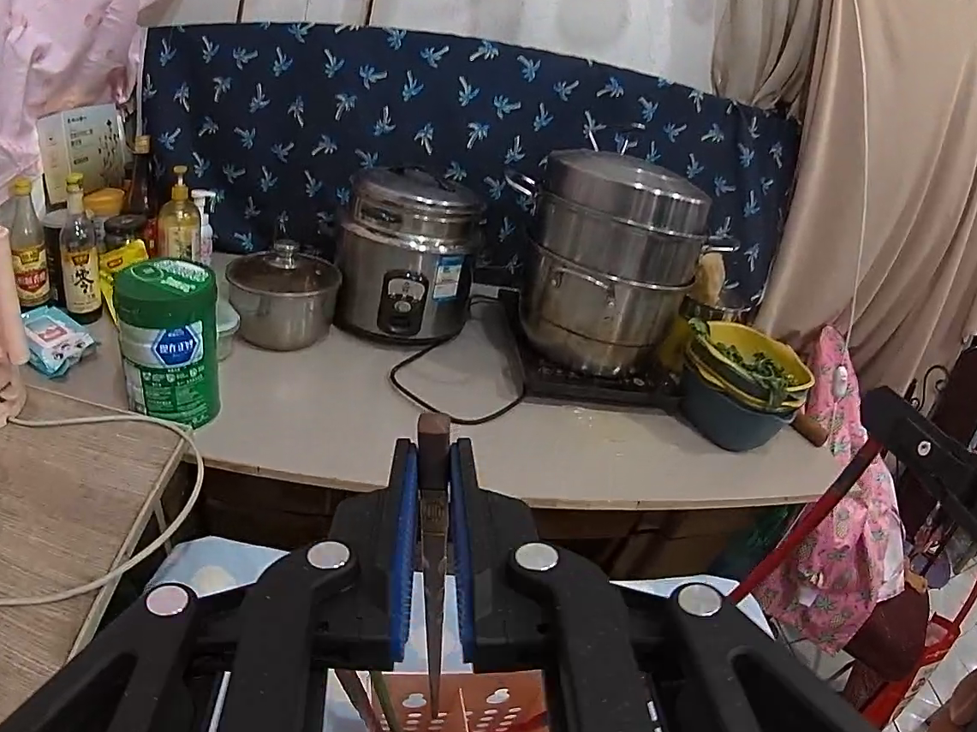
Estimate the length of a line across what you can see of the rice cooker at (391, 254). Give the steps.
True span: about 22.3 cm
Opposite edges: (336, 249), (472, 263)
Span in pixels = sqrt((472 - 336)^2 + (263 - 249)^2) = 137 px
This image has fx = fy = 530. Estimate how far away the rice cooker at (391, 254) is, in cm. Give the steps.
Distance from the camera = focal length * true span / span in pixels = 530 * 22.3 / 137 = 86.3 cm
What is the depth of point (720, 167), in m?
1.002
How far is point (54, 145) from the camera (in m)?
0.733
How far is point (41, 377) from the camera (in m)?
0.599
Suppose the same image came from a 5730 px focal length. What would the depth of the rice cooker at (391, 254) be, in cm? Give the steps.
Distance from the camera = focal length * true span / span in pixels = 5730 * 22.3 / 137 = 932.7 cm
